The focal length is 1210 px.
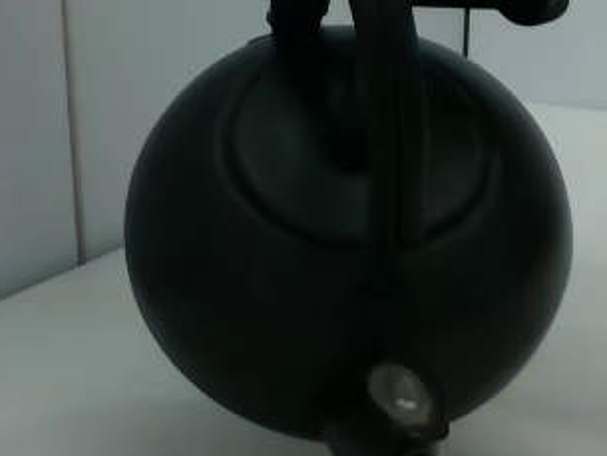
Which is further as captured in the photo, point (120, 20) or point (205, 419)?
point (120, 20)

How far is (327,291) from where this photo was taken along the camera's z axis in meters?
0.29

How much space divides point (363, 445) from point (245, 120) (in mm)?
88

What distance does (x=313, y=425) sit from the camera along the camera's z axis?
301 millimetres

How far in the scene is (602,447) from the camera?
40.5 cm

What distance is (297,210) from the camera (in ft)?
0.98

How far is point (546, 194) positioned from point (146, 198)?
0.10 meters

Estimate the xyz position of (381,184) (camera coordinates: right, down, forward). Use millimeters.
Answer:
(18, -10, 280)

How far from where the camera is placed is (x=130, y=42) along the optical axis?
57.6cm

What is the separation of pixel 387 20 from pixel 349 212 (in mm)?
53

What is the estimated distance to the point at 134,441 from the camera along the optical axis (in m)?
0.41

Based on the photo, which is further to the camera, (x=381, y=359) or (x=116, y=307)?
(x=116, y=307)

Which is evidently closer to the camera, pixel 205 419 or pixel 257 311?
pixel 257 311

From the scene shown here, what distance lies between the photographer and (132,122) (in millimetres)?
590

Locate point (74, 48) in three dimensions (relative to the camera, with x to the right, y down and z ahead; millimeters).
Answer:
(-104, -82, 546)

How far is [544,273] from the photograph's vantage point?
0.31 meters

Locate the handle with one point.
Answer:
(357, 4)

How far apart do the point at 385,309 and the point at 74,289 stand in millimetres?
281
